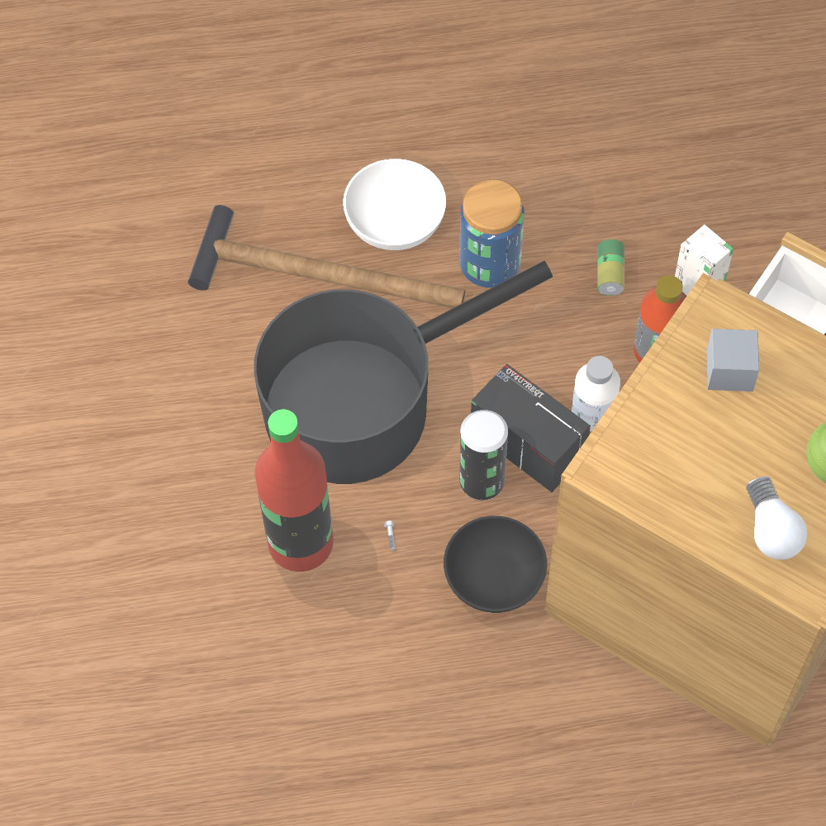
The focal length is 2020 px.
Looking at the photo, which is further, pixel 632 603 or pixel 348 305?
pixel 348 305

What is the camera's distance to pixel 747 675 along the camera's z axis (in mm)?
2092

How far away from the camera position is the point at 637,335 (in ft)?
7.902

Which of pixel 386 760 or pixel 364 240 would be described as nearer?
pixel 386 760

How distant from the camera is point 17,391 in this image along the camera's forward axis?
7.980 feet

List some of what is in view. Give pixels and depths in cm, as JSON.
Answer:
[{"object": "bowl", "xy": [495, 564], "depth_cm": 231.7}, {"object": "bulb", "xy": [775, 522], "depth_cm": 190.4}]

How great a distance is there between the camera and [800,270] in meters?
2.335

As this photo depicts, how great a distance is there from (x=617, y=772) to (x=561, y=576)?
227mm

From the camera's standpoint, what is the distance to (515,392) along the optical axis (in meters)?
2.335

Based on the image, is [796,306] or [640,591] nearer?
[640,591]

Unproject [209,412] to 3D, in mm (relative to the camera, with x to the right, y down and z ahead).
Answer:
(-243, 0, 2416)

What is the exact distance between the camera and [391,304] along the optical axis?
92.49 inches

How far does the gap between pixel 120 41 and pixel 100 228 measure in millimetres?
292

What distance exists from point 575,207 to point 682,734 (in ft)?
2.284

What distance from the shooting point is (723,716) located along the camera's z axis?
2222 mm

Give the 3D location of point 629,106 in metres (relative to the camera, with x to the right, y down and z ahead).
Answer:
(0.280, -0.397, 2.615)

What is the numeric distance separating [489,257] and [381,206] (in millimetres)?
192

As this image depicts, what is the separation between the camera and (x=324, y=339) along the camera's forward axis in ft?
8.026
